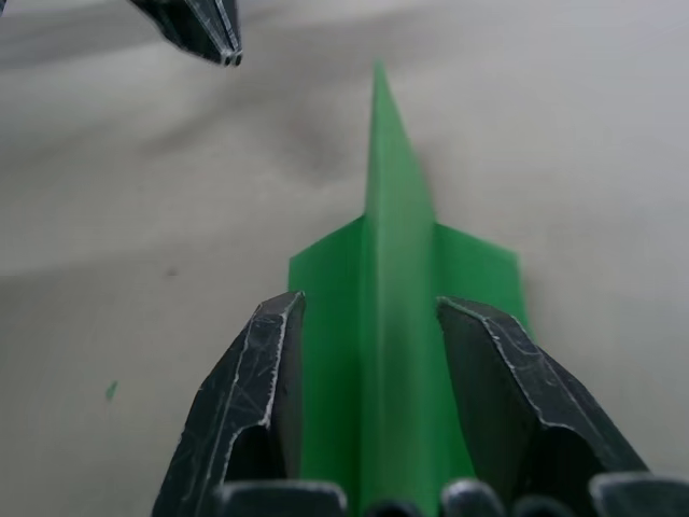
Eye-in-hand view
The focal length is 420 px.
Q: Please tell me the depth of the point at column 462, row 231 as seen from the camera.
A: 157 millimeters.
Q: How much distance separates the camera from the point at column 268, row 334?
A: 73 millimeters.
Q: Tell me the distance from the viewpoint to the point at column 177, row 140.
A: 207 millimeters.
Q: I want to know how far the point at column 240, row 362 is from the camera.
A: 68 millimeters.
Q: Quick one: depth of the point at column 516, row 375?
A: 67 millimeters.
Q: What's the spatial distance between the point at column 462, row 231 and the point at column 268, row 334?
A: 104 millimeters.
